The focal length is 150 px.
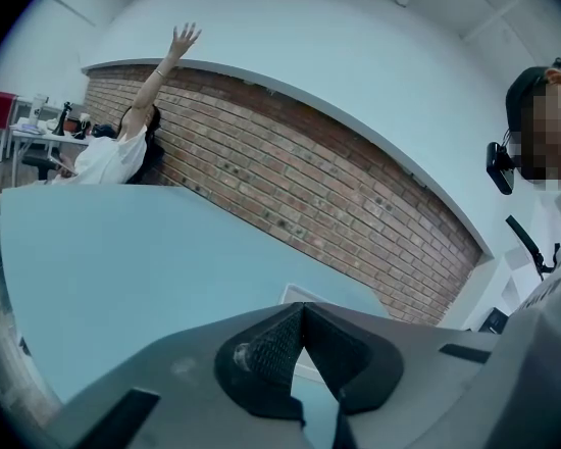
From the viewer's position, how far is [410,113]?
50.1cm

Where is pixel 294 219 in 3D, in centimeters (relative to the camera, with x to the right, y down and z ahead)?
(7.0, -2.4, 78.5)

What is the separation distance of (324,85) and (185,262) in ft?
2.793

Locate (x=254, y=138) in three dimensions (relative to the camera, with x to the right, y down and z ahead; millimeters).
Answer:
(-141, -446, 746)

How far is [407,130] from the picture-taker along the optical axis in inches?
20.46

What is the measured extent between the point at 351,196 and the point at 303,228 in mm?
298

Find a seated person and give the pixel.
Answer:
(112, 151)

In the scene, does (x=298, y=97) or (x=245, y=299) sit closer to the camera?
(x=245, y=299)

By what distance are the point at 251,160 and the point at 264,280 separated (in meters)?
0.600

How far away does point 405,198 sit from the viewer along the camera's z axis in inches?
27.23

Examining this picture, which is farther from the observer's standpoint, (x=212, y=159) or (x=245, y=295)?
(x=212, y=159)

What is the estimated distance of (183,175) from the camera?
819mm

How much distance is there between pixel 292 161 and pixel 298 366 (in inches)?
30.50

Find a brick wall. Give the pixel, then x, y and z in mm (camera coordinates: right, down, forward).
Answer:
(306,192), at (129, -162, 758)

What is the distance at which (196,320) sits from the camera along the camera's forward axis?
0.222 meters

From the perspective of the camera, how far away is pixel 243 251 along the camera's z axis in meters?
0.523

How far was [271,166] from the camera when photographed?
75.9 cm

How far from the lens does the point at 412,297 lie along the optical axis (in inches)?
30.16

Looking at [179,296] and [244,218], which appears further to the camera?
[244,218]
